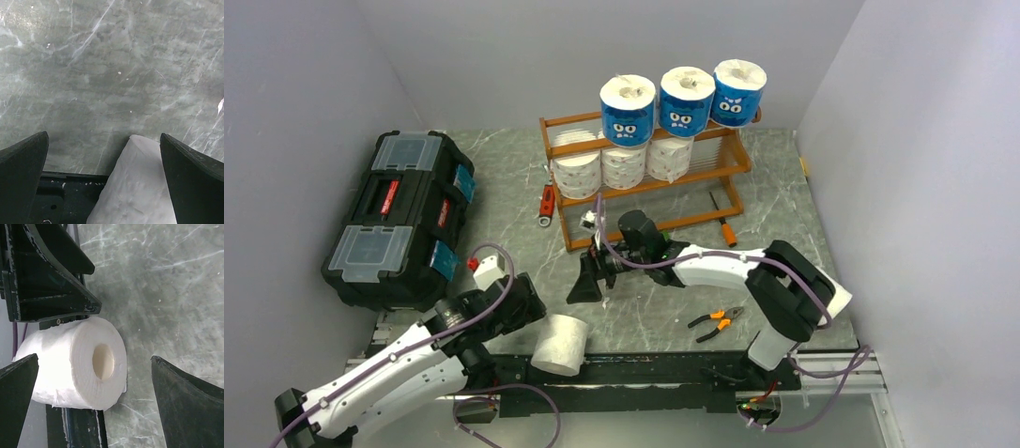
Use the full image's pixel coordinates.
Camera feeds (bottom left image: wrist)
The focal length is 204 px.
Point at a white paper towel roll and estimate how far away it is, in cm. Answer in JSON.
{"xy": [86, 363], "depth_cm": 21.0}
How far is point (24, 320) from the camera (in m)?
0.182
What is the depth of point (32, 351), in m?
0.233
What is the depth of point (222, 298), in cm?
20.6
